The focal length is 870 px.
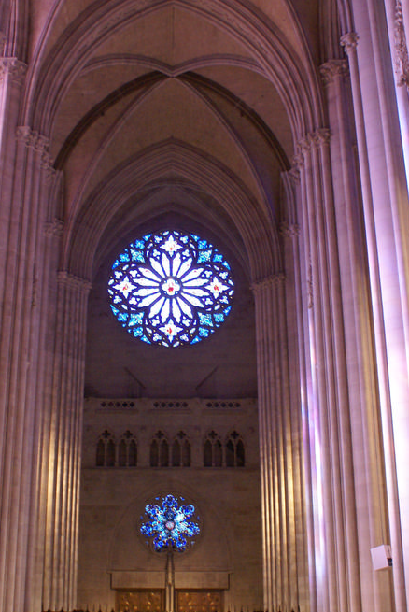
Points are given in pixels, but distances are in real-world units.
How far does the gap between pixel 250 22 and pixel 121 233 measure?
14.7 meters

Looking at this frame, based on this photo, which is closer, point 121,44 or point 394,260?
point 394,260

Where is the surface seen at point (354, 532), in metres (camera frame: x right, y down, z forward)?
(3.34, 5.04, 19.82)

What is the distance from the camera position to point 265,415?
31876 mm

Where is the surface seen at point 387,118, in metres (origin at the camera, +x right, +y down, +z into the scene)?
(3.52, -3.61, 16.76)

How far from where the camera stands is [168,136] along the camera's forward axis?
1304 inches

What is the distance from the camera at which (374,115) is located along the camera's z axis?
17045mm

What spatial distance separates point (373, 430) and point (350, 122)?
7754 millimetres

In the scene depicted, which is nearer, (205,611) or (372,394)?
(372,394)

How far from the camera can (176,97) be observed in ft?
102

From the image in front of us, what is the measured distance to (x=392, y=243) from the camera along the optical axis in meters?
16.3

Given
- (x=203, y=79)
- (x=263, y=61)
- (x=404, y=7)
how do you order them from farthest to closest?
(x=203, y=79) > (x=263, y=61) > (x=404, y=7)

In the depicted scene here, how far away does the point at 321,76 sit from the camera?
23.0 meters

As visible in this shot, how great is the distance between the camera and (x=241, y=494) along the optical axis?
115 ft

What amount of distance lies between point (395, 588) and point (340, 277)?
28.2ft

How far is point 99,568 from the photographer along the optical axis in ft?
112

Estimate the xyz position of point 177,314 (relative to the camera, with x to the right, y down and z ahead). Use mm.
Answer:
(-1144, 348, 37178)

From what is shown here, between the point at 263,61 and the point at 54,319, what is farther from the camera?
the point at 54,319

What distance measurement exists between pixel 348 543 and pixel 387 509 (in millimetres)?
1235

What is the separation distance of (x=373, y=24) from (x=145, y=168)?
17.3 meters

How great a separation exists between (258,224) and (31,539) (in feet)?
47.8

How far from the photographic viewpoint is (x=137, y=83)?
29.6m

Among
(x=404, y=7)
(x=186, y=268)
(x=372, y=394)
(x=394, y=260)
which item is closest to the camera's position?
(x=404, y=7)
